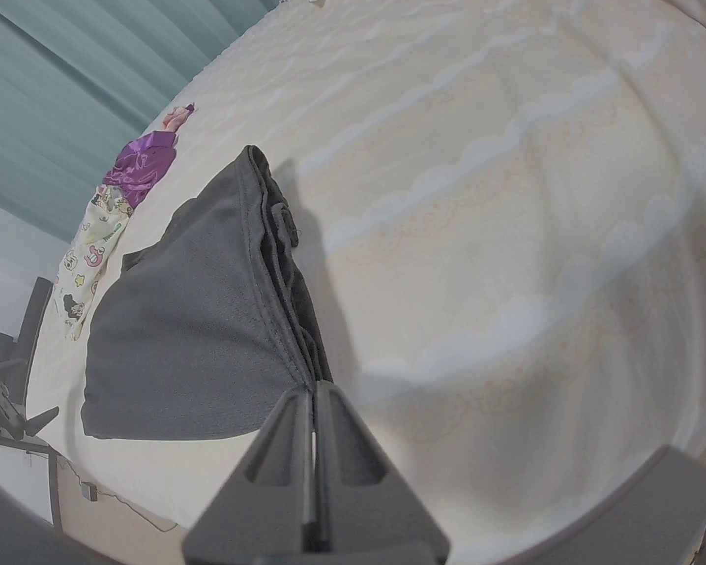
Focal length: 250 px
Q: How far back from the lens is point (397,183)?
1) 60 mm 2) 131 mm 3) 27 mm
A: 2) 131 mm
Q: How far is point (501,432) located from point (282,194)?
1) 165 mm 2) 108 mm
A: 1) 165 mm
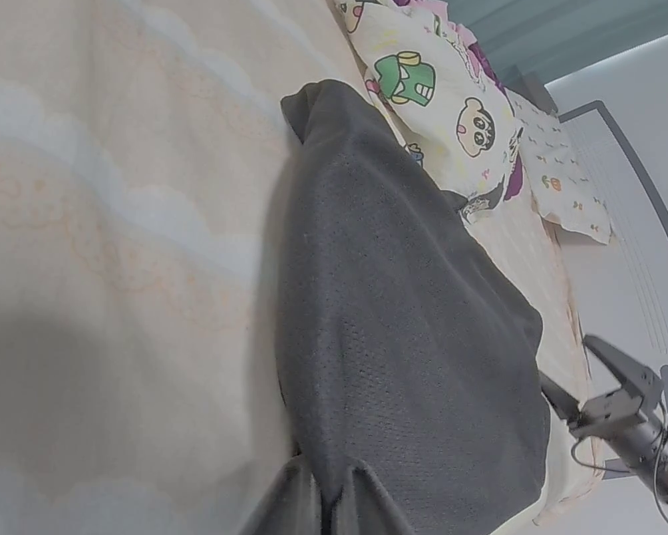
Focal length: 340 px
Q: How far back from the lens is point (169,278)?
1) 86 mm 2) 255 mm 3) 148 mm
A: 1) 86 mm
Q: How far is point (66,304) located from point (46,179)?
1) 31 mm 2) 81 mm 3) 19 mm 4) 50 mm
A: 1) 31 mm
